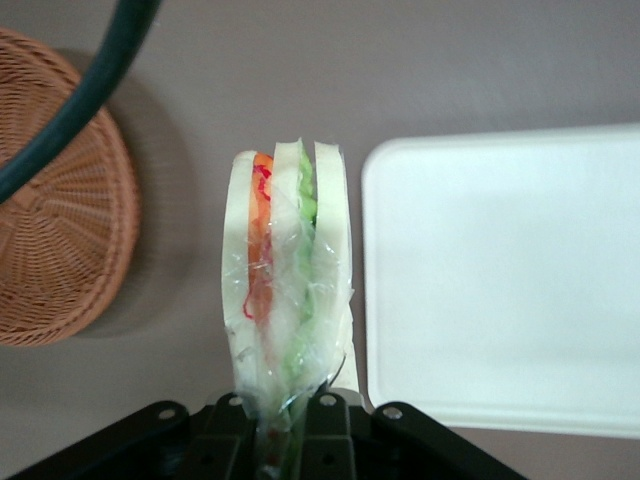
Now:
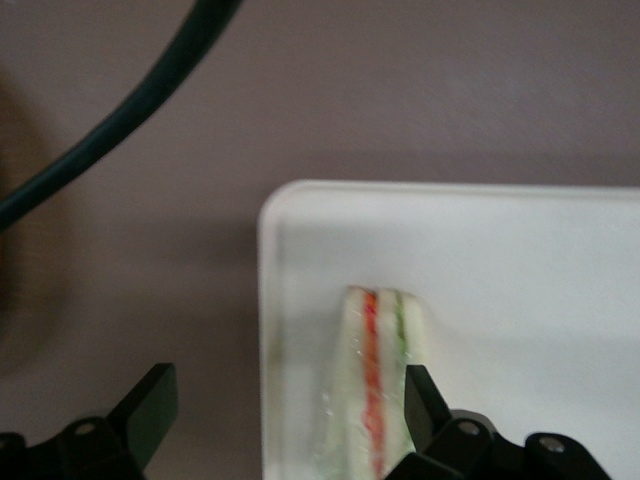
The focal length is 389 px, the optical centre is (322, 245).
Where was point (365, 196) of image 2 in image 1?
[445, 149]
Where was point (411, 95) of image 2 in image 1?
[478, 69]
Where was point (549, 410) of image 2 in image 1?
[596, 304]
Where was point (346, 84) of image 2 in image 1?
[427, 64]
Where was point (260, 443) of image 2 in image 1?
[363, 359]
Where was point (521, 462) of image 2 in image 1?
on the gripper
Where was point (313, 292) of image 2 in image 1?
[406, 228]
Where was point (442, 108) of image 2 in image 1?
[502, 77]
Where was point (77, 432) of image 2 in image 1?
on the gripper
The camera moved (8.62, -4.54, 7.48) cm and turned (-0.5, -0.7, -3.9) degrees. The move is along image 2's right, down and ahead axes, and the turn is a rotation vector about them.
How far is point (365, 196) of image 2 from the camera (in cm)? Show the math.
In image 1: (445, 149)
Lens distortion: small
Corrected for the turn = (445, 149) rotated by (0.5, 0.7, 3.9) degrees = (457, 154)
Disparity in x = 457 − 365 = 92 px
Pixels from centre = 457 − 322 = 135 px
Depth = (focal length × move right − pixels from centre × move ahead) / disparity = (389 × 8.62 − 135 × 7.48) / 92 = (3353.18 − 1009.8) / 92 = 2343.38 / 92 = 25.5 cm
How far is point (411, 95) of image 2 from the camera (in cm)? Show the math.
In image 1: (478, 69)
Lens distortion: small
Corrected for the turn = (478, 69) rotated by (0.5, 0.7, 3.9) degrees = (496, 75)
Disparity in x = 496 − 411 = 85 px
Pixels from centre = 496 − 322 = 174 px
Depth = (focal length × move right − pixels from centre × move ahead) / disparity = (389 × 8.62 − 174 × 7.48) / 85 = (3353.18 − 1301.52) / 85 = 2051.66 / 85 = 24.1 cm
